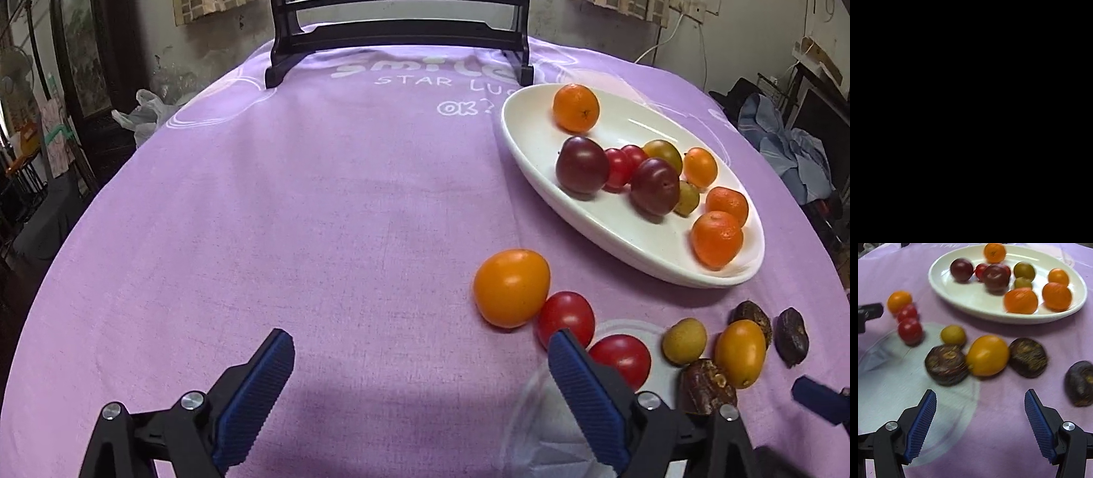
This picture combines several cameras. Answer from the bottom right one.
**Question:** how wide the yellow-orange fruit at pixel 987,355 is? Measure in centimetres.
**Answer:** 3.9cm

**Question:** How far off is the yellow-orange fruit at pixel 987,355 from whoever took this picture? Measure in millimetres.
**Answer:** 148mm

